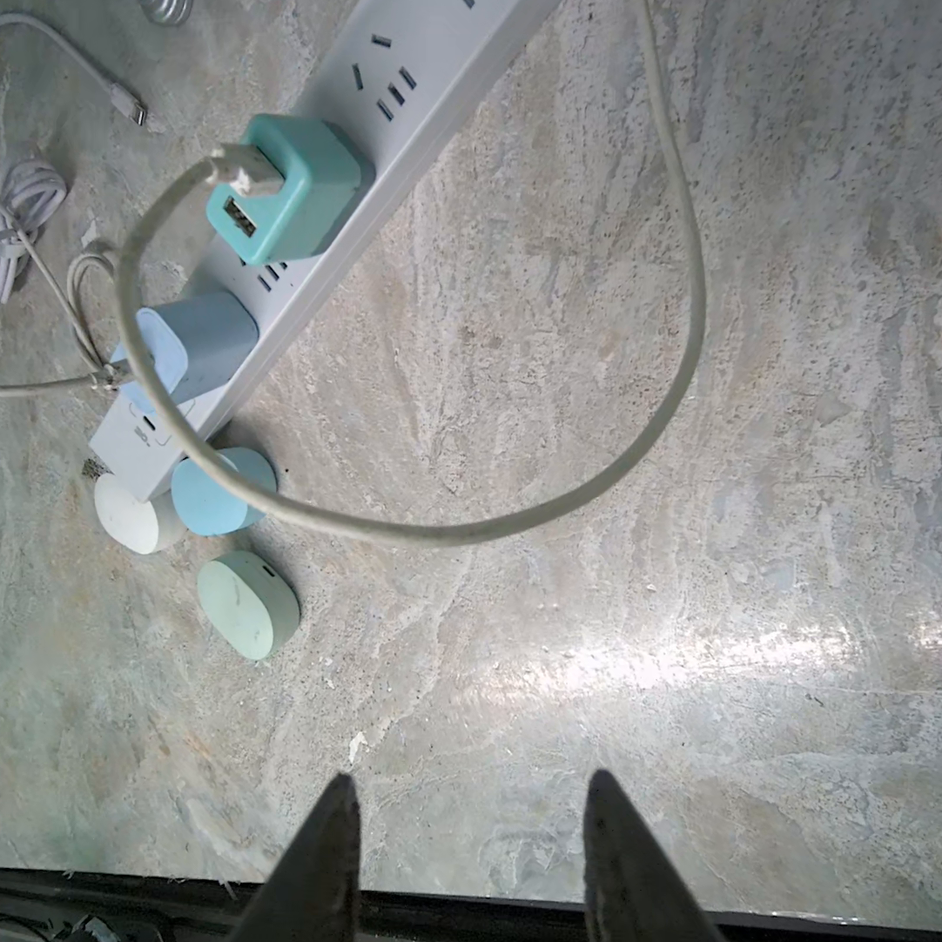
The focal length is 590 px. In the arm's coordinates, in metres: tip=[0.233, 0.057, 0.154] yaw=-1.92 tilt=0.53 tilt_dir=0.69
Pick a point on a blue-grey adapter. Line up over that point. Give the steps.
Blue-grey adapter: pixel (197, 343)
Going straight down, the gripper lands at: (642, 532)
Gap right in the picture ≈ -0.176 m
Gap up in the picture ≈ 0.067 m
Picture right, in the arm's axes = (cos(yaw), sin(yaw)) = (cos(-1.92), sin(-1.92)) = (-0.342, -0.940)
Picture up, in the arm's axes = (-sin(yaw), cos(yaw)) = (0.940, -0.342)
Move = gap right × picture right + gap up × picture up = -0.176 × (-0.342, -0.940) + 0.067 × (0.940, -0.342) = (0.123, 0.143) m
Goal = tip + move = (0.233, 0.057) + (0.123, 0.143) = (0.356, 0.200) m
Length of the move = √(0.123² + 0.143²) = 0.189 m
Lined up to begin with (within 0.02 m)? 0.189 ≥ 0.02, so no
